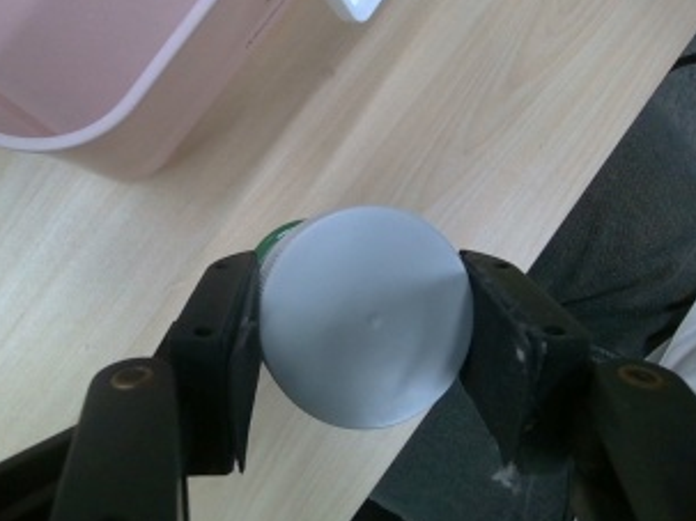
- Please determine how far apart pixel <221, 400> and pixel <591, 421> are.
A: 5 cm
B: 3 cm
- A
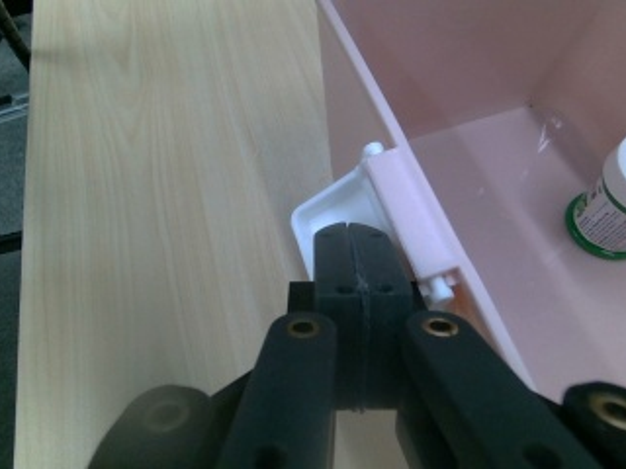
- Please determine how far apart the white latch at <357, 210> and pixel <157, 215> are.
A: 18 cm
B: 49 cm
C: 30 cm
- A
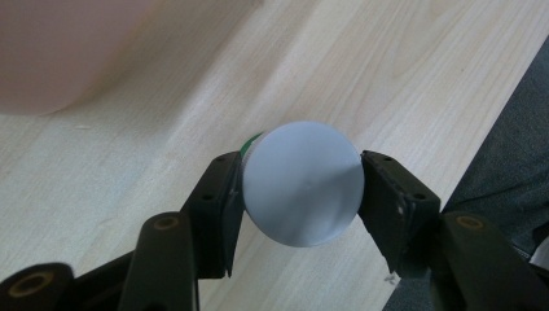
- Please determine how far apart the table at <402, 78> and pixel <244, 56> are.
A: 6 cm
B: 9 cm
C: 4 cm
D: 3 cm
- B
